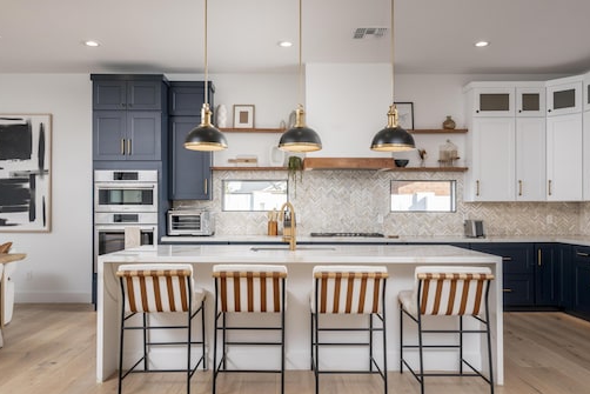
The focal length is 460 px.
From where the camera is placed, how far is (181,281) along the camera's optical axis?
2.94 meters

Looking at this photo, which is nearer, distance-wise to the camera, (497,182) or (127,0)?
(127,0)

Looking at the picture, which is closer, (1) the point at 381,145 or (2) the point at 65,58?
(1) the point at 381,145

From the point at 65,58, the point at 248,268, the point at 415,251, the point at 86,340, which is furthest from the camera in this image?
the point at 65,58

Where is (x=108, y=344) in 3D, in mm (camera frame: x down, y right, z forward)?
(1080, -1368, 3357)

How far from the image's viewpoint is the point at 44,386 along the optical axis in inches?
125

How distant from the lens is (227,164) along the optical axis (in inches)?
231

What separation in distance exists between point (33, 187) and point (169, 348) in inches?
143

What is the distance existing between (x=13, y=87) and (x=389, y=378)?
5714 millimetres

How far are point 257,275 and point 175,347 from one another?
3.49ft

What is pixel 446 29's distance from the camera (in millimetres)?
4447

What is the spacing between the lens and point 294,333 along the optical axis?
3465mm

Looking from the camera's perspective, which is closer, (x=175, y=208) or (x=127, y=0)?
(x=127, y=0)

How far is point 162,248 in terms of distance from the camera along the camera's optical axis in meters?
3.83

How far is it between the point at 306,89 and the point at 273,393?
3413 mm

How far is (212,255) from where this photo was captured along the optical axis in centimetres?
323

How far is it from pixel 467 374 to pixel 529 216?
11.5 feet

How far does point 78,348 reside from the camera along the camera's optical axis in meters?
4.02

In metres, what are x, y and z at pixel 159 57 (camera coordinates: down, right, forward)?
(-1.59, -1.55, 5.26)

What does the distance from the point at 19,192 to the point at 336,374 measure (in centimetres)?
477

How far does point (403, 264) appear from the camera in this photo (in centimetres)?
345

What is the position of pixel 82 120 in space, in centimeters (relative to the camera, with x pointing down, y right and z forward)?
(-99, -274, 595)

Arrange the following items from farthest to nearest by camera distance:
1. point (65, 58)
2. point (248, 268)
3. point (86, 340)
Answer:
point (65, 58) → point (86, 340) → point (248, 268)
